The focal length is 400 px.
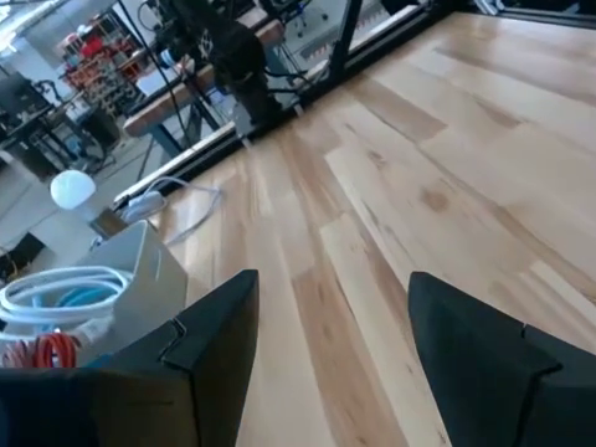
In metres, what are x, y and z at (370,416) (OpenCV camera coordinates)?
(0.046, 0.123, 0.253)

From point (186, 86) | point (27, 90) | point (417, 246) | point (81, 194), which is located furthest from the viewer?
point (27, 90)

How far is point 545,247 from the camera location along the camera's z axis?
273mm

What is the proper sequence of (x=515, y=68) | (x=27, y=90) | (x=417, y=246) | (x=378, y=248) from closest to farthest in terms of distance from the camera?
1. (x=417, y=246)
2. (x=378, y=248)
3. (x=515, y=68)
4. (x=27, y=90)

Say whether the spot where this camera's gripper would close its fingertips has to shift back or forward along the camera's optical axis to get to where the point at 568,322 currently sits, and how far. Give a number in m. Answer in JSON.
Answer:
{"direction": "forward", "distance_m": 0.122}

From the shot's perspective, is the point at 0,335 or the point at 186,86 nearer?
the point at 0,335

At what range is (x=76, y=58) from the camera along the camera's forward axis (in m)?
4.274

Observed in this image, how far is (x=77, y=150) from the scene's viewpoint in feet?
15.945

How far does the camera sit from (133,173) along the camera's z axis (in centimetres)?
419.9

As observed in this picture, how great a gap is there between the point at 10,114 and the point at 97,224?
15.696 feet

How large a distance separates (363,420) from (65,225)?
14.960 feet

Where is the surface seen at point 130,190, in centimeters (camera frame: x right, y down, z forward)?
(-35.8, -7.0, 86.4)

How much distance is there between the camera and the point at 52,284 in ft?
1.537

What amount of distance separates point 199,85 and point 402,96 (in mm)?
1302

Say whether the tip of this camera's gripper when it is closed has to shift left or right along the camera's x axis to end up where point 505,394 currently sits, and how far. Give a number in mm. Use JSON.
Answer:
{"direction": "right", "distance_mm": 22}

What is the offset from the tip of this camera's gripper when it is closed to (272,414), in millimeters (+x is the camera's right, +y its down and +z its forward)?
(-29, 119, 182)

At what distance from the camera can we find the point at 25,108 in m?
4.343

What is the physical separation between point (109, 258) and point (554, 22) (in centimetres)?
61.6

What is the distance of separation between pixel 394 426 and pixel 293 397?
81 millimetres

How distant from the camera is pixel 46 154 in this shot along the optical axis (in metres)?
4.737

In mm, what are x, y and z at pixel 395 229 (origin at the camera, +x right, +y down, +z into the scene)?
(89, 5, 366)

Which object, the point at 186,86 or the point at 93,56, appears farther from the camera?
the point at 93,56

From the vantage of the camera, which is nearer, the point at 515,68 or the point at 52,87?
the point at 515,68

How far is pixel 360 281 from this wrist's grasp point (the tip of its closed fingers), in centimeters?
23.8

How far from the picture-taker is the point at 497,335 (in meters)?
0.070

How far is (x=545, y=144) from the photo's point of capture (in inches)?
13.51

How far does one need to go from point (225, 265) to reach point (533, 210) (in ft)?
1.050
